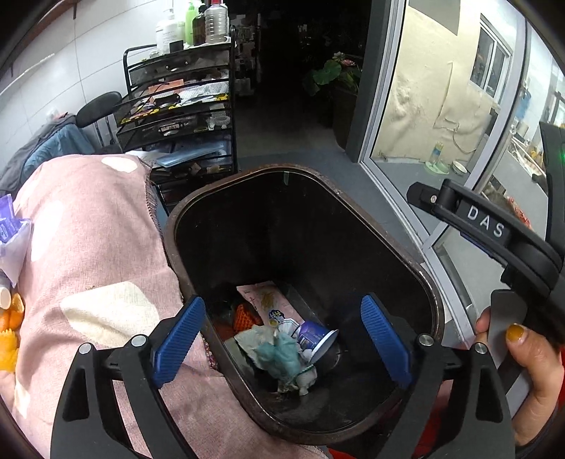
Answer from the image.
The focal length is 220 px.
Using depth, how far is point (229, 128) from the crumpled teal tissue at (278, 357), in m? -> The distance is about 0.529 m.
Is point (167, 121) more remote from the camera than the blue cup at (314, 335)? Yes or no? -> yes
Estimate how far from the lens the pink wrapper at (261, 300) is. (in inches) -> I'd estimate 17.1 in.
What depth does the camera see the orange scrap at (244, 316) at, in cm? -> Looks like 41.0 cm.
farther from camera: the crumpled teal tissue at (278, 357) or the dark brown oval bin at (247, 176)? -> That's the crumpled teal tissue.
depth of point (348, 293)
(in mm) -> Point (348, 293) sits about 318 mm away.
